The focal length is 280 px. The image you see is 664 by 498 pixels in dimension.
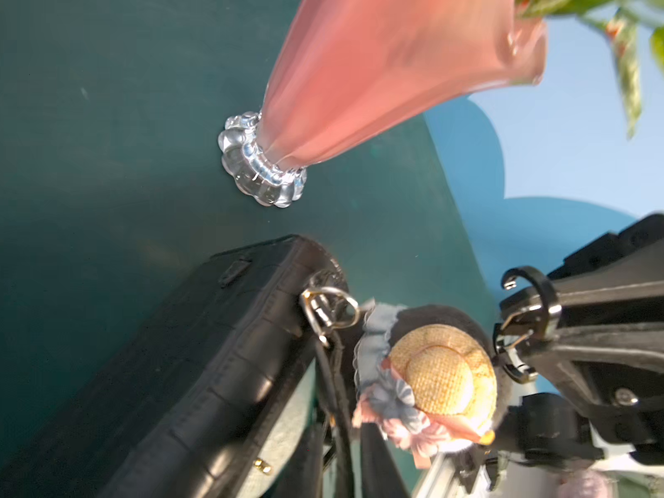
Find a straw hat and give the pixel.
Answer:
(442,380)

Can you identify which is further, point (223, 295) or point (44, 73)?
point (44, 73)

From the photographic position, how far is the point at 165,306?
0.643ft

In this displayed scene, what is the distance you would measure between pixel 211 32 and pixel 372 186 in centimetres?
23.2

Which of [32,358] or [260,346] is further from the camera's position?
[32,358]

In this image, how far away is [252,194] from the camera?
26.3cm

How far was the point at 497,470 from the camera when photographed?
1.295ft

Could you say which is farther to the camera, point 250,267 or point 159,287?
point 159,287

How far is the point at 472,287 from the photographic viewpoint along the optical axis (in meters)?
0.53

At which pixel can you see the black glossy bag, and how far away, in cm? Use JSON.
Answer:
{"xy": [208, 366], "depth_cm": 9.9}

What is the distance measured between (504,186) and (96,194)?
1.950 ft

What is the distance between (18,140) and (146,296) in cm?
10.9

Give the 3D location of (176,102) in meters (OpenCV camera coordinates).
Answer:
(-0.127, -0.113, 0.238)

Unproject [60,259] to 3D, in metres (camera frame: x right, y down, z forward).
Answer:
(-0.160, 0.006, 0.173)

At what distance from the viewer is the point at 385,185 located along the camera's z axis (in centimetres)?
40.5

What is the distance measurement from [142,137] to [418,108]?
7.81 inches

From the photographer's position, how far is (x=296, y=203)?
11.63 inches

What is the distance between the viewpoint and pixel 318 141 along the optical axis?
0.20 meters

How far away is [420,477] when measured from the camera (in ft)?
1.05
